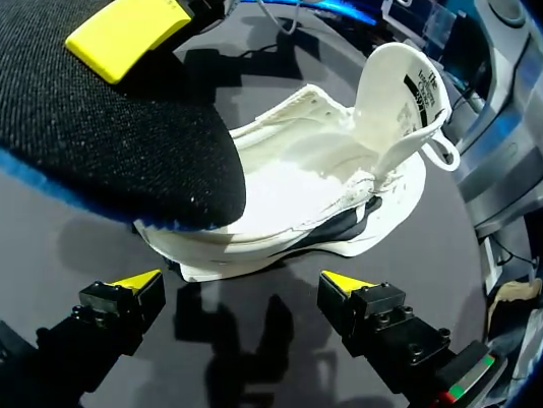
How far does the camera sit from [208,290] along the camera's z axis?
0.563 ft

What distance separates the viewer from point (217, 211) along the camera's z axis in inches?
2.56

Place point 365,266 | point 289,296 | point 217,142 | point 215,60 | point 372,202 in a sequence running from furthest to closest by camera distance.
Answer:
point 215,60 > point 365,266 > point 289,296 > point 372,202 > point 217,142

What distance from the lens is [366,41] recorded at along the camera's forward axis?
232.1cm

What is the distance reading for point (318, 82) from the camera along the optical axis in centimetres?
32.5

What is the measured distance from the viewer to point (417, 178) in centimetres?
19.4

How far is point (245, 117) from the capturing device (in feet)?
0.856

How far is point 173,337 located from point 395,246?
0.806 ft

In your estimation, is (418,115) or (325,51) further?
(325,51)

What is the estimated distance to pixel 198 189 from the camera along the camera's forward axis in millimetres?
59

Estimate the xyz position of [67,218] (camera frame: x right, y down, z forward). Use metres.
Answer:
(-0.235, 0.019, 0.166)

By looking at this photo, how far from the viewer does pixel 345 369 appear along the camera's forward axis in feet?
0.506

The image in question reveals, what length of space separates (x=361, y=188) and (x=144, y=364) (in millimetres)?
222

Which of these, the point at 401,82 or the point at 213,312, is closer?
the point at 401,82

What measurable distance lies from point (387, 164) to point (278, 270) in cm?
13.0

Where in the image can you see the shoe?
[319, 188]

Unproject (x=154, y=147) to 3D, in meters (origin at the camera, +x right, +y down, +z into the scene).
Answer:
(-0.029, -0.014, 0.047)

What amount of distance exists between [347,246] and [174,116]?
178 millimetres
